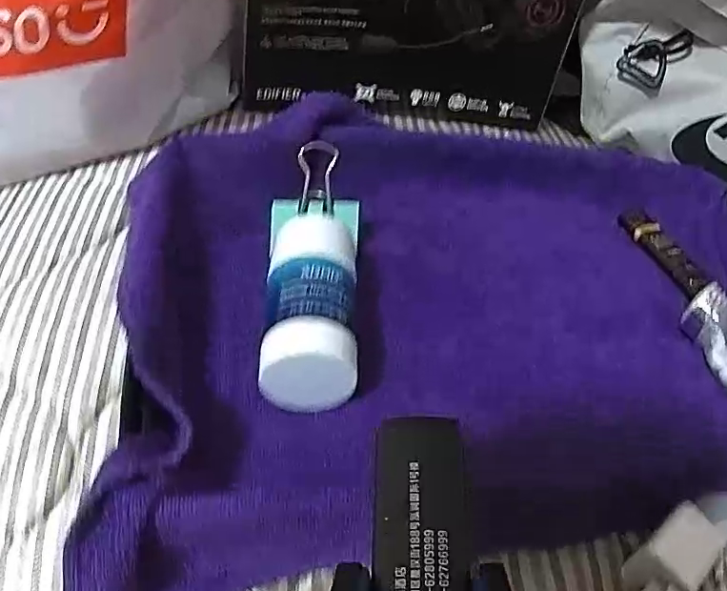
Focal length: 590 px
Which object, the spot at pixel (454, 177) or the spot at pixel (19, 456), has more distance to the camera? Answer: the spot at pixel (454, 177)
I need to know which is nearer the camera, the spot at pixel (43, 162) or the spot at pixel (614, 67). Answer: the spot at pixel (43, 162)
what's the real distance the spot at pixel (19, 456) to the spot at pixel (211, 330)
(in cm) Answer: around 9.6cm
